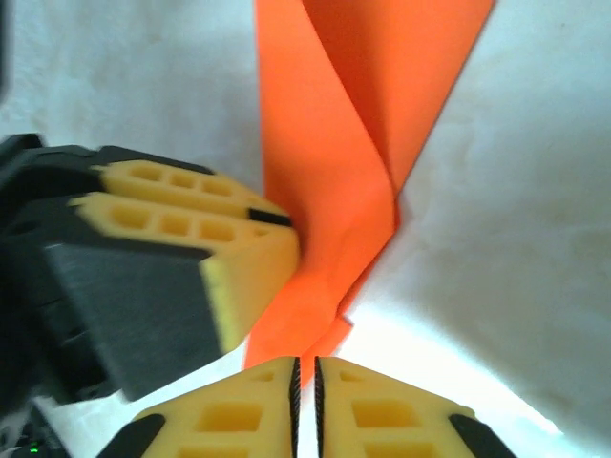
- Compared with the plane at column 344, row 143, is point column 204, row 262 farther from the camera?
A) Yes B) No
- B)
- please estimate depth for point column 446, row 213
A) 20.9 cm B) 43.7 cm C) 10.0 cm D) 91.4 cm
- C)
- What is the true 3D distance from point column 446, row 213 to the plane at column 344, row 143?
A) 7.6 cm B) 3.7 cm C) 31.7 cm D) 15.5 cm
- B)
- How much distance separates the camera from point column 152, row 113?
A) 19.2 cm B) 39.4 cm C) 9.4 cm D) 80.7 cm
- A)
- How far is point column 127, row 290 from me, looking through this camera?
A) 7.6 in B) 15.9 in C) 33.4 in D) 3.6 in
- D)
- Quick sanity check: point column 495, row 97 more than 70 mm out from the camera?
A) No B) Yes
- B)
